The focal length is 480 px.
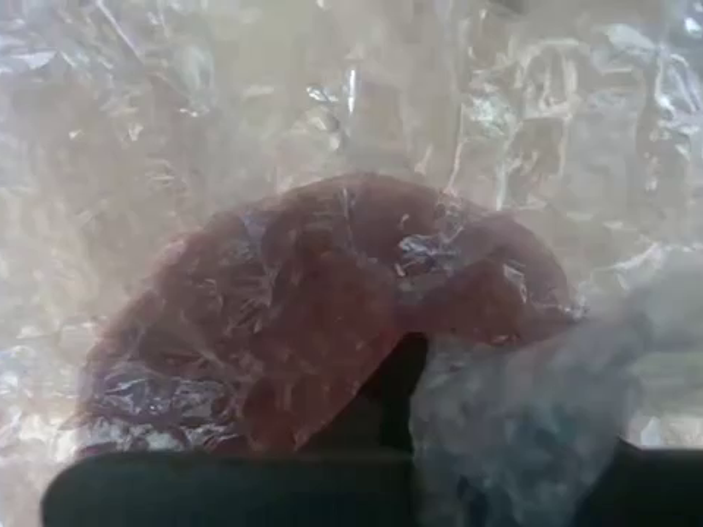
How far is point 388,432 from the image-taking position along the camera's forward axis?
0.197 ft

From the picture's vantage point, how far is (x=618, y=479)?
0.04 m

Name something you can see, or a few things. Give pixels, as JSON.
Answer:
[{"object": "pink mug", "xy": [321, 316]}]

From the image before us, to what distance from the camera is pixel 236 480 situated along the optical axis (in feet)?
0.11

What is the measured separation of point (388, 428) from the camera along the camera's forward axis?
2.42 inches

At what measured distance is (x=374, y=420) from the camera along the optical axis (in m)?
0.06

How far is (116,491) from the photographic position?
0.04 meters

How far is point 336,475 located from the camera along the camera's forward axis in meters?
0.03
